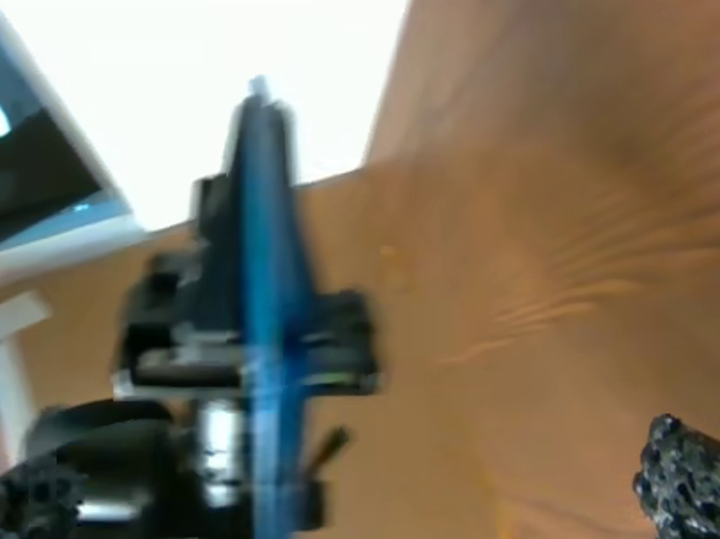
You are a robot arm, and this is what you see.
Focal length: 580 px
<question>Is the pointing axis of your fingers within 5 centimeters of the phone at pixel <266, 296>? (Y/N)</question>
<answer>Y</answer>
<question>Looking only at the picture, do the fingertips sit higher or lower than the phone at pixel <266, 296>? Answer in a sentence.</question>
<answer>The fingertips are lower in the picture.</answer>
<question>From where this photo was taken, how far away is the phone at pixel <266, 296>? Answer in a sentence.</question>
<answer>The image puts the phone at pixel <266, 296> at a depth of 19.1 centimeters.</answer>
